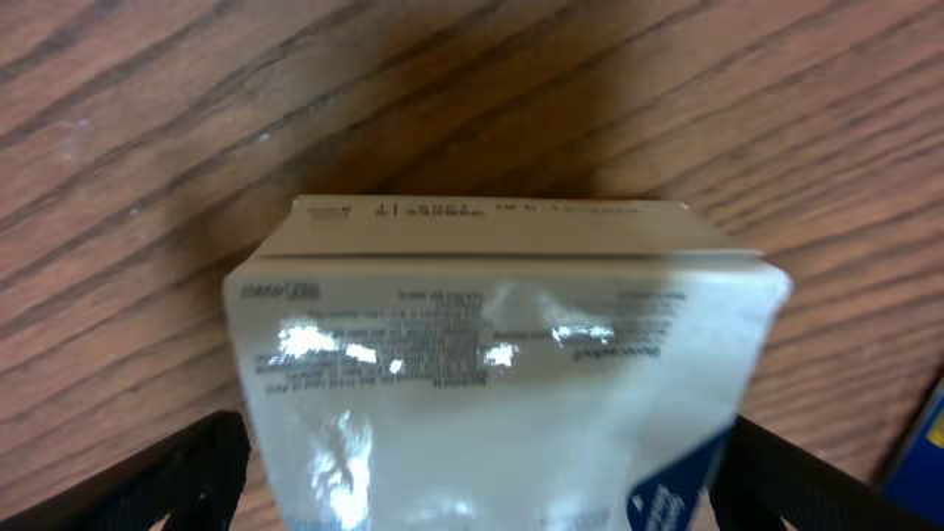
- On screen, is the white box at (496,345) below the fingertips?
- no
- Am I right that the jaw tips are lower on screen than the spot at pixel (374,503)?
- no
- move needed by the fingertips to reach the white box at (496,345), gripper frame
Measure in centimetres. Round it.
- right by 0 cm, up by 3 cm, back by 1 cm
